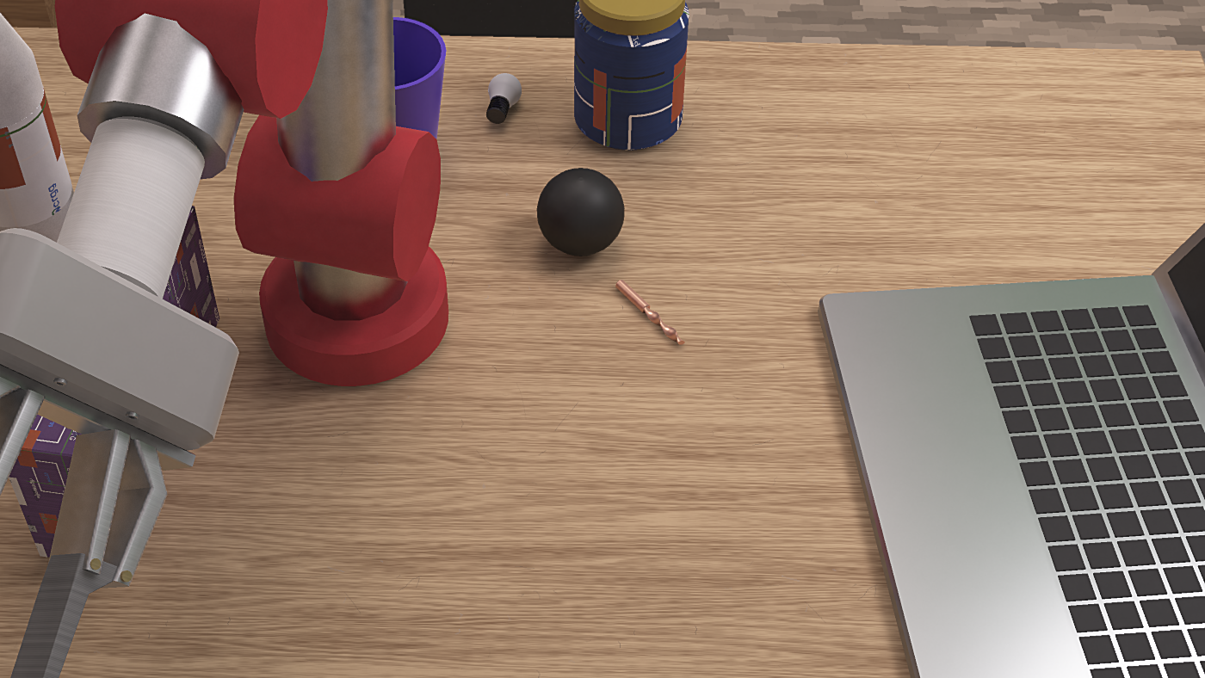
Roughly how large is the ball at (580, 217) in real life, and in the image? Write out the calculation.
Real size ≈ 5.4 cm
Endpoints: (580, 168), (580, 255)
Apparent size = 255 - 168 = 87 px
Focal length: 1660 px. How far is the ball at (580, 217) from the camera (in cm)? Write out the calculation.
Depth = focal length * real size / apparent size = 1660 * 5.4 / 87 = 103.0 cm
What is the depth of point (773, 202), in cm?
108.5
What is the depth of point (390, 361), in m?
0.959
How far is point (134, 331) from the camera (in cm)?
65.7
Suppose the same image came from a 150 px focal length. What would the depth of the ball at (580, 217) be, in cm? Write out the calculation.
Depth = focal length * real size / apparent size = 150 * 5.4 / 87 = 9.3 cm
